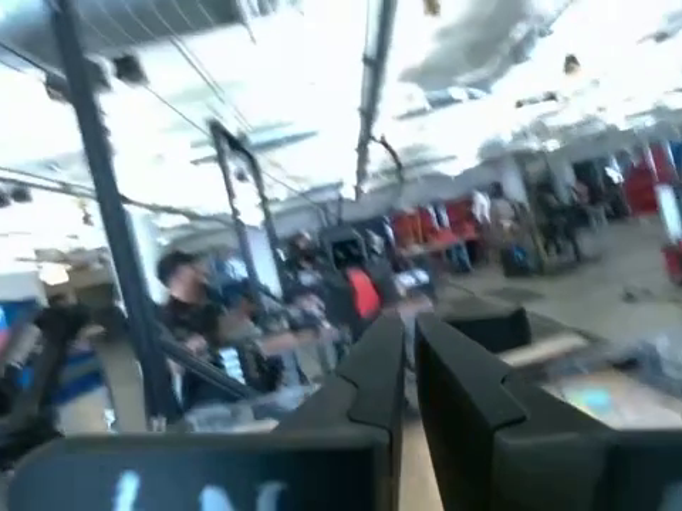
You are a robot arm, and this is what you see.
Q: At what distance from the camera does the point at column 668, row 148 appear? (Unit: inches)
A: 184.8in
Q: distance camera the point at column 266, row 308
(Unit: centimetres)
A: 232.7cm
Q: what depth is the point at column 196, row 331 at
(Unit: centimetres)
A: 215.3cm
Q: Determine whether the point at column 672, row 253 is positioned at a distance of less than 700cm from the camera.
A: yes
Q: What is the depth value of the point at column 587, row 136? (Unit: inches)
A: 189.5in
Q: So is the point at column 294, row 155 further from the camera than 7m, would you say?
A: no
